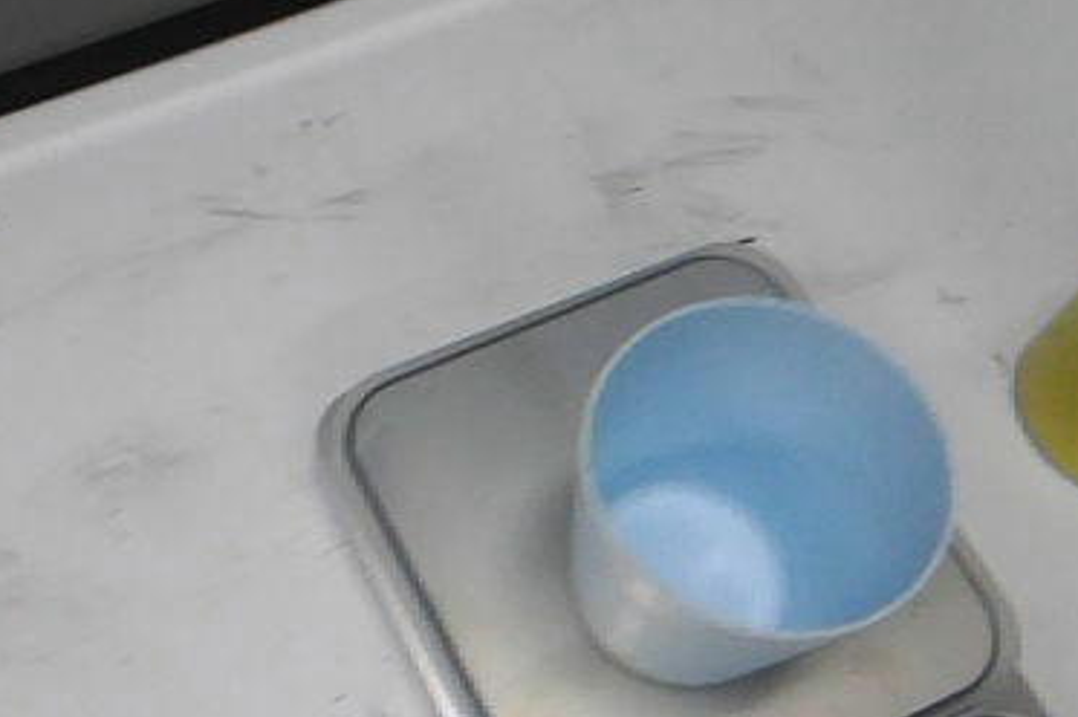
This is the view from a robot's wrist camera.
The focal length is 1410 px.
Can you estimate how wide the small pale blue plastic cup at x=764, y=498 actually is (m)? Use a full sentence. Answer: The true width of the small pale blue plastic cup at x=764, y=498 is 0.076 meters.
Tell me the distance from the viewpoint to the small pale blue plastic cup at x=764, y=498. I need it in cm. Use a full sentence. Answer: The z-distance from the camera to the small pale blue plastic cup at x=764, y=498 is 35.3 centimeters.
